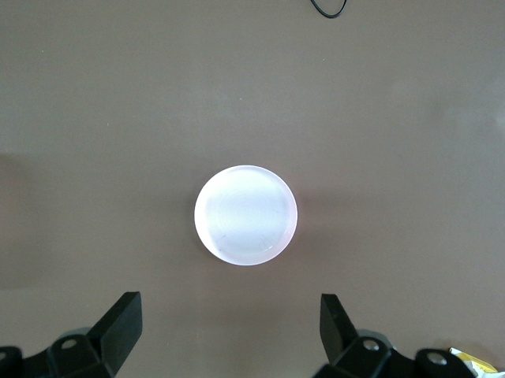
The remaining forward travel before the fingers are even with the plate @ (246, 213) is 39 centimetres.
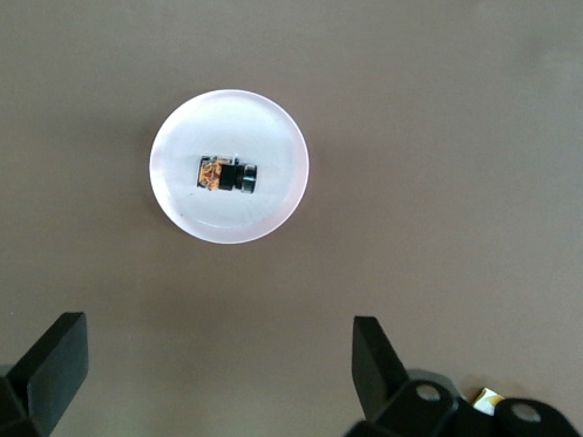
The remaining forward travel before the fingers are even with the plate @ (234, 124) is 37 centimetres.
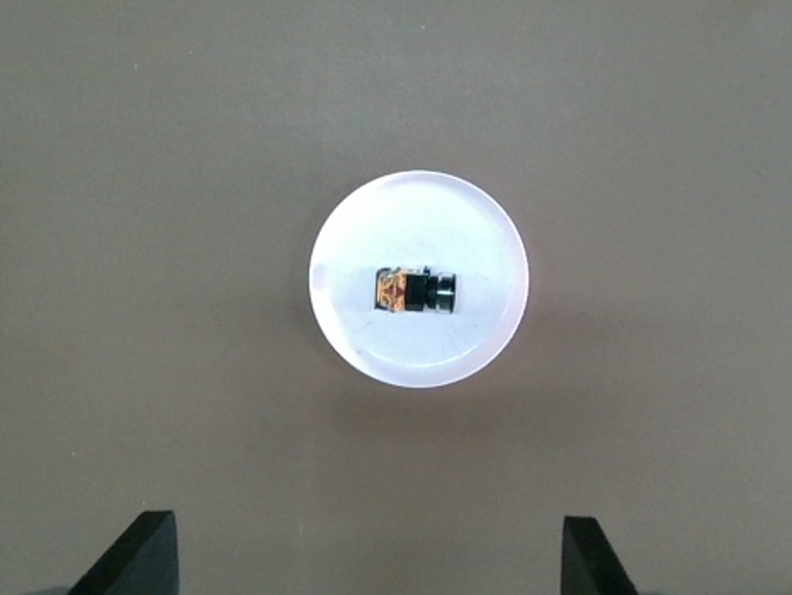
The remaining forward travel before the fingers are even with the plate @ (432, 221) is 40 centimetres.
